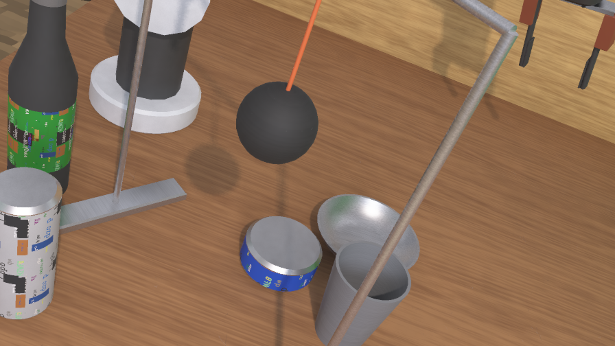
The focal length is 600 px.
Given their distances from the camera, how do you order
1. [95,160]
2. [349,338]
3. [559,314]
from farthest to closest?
[559,314]
[95,160]
[349,338]

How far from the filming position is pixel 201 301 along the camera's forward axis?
591 mm

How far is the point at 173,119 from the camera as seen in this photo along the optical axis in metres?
0.76

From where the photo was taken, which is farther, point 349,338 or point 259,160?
point 259,160

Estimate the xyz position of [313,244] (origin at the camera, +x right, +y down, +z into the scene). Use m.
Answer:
(0.006, 0.077, 0.651)

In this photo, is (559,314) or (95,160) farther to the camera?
(559,314)

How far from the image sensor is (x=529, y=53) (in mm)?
812

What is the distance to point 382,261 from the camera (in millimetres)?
363

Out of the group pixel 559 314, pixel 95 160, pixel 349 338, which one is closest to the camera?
pixel 349 338

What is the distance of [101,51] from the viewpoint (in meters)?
0.88

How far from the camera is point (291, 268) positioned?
0.61 m

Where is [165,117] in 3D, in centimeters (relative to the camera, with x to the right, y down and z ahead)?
(-17.8, -6.9, 75.1)

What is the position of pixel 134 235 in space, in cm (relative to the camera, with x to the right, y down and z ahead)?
(-18.0, 6.6, 62.8)

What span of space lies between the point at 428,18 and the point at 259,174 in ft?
1.80

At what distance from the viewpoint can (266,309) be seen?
0.61m

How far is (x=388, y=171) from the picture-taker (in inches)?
34.20

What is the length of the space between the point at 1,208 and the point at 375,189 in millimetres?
500

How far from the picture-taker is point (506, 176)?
96.3 centimetres

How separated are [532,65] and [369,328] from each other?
0.77 meters

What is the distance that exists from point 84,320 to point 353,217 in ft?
1.12

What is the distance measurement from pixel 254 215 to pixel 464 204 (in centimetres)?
32.8

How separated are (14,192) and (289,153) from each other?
21.3cm
